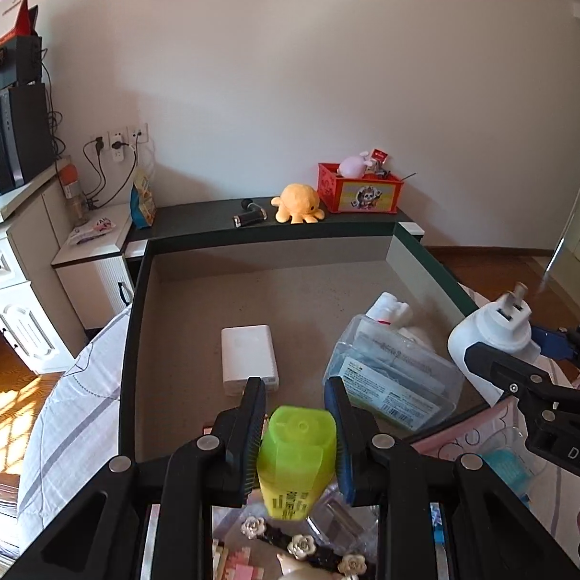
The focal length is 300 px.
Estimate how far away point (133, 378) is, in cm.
16.8
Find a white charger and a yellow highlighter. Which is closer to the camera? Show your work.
White charger: at (248, 358), depth ≈ 21.1 cm
Yellow highlighter: at (296, 461), depth ≈ 8.0 cm
Depths: 8.0 < 21.1
Closer to the camera: yellow highlighter
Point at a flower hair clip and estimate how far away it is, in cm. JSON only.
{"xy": [298, 546], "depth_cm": 12.5}
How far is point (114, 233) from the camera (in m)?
0.890
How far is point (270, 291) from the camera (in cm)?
30.0
